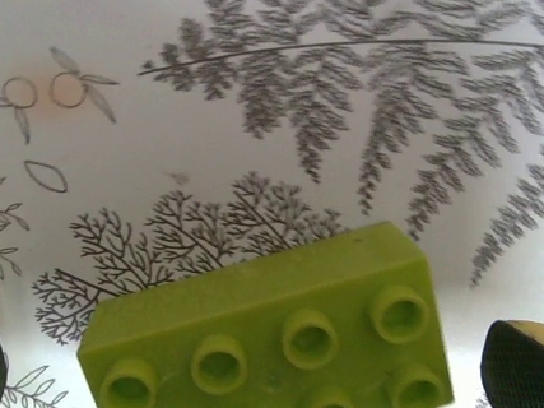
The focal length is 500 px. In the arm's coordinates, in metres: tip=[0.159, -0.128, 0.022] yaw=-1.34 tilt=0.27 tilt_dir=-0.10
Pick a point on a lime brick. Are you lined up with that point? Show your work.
Lime brick: pixel (243, 362)
Spot straight below the gripper: (241, 346)
Error right in the picture ≈ -0.001 m
Error up in the picture ≈ 0.001 m
Picture right, in the arm's axes = (cos(yaw), sin(yaw)) = (cos(-1.34), sin(-1.34)) = (0.229, -0.973)
Picture up, in the arm's axes = (-sin(yaw), cos(yaw)) = (0.973, 0.229)
Move = error right × picture right + error up × picture up = -0.001 × (0.229, -0.973) + 0.001 × (0.973, 0.229) = (0.001, 0.001) m
Goal = tip + move = (0.159, -0.128) + (0.001, 0.001) = (0.160, -0.127) m
Distance to move = √(0.001² + 0.001²) = 0.001 m
Lined up (within 0.02 m)? 0.001 < 0.02, so yes
